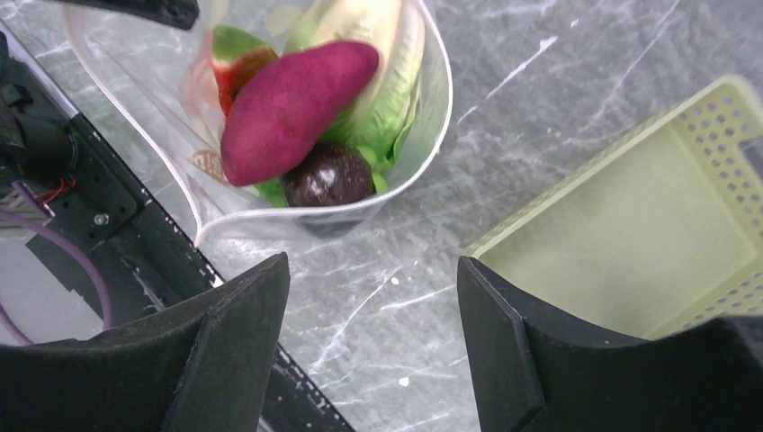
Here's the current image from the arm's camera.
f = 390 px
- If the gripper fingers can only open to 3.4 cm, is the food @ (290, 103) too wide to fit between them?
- Yes
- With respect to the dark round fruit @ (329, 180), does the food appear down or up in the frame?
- Up
